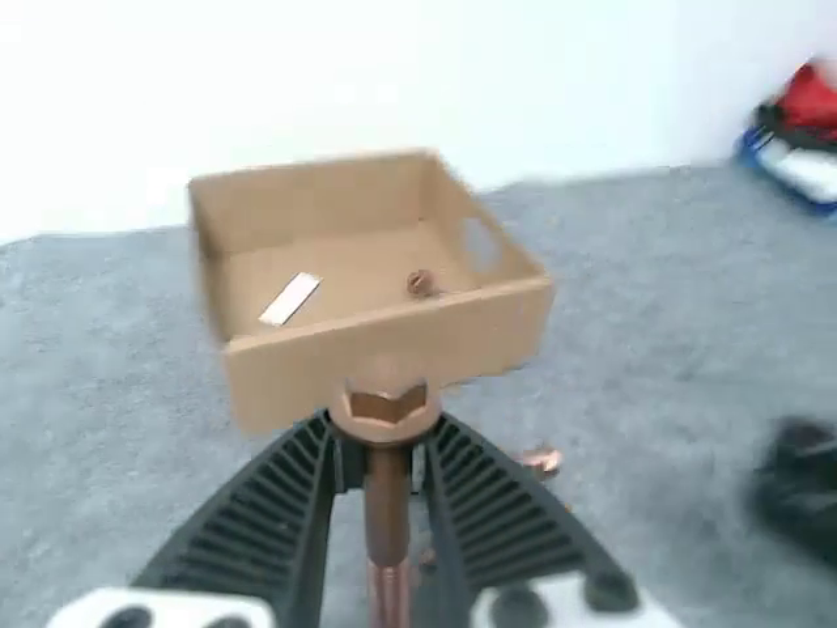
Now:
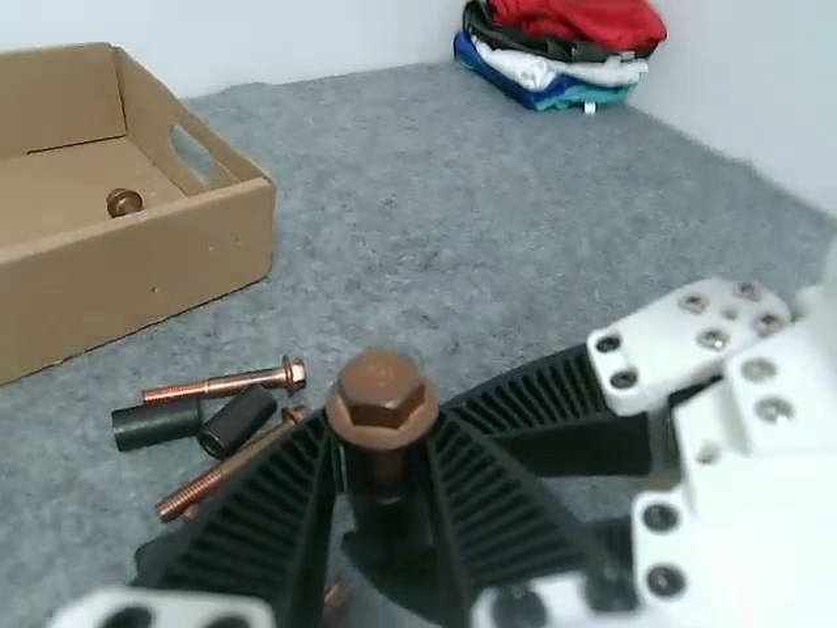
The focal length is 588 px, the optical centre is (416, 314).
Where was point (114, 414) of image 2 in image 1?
hidden
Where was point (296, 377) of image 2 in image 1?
[548, 466]
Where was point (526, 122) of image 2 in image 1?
[817, 231]
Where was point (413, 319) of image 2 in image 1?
[670, 430]
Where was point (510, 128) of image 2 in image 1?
[799, 237]
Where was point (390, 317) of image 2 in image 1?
[645, 423]
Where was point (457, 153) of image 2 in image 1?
[733, 260]
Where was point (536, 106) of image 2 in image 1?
[831, 214]
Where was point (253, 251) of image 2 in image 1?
[522, 340]
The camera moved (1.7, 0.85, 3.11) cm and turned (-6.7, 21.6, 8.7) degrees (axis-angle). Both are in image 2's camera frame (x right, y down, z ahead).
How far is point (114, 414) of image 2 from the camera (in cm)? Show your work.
In image 1: hidden, so can't triangulate
Estimated depth ≈ 25.3 cm
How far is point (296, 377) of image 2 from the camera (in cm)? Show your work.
In image 1: (548, 466)
Lens distortion: small
With the camera's turn undone = (548, 466) rotated by (6.7, -21.6, -8.7) degrees = (339, 388)
Parallax in x = 339 - 296 = 43 px
Pixels from centre = 339 - 416 = -77 px
Depth = (focal length * move right - pixels from centre * move ahead) / parallax = (588 * 1.7 - (-77) * 3.11) / 43 = (999.6 - (-239.47)) / 43 = 1239.07 / 43 = 28.8 cm
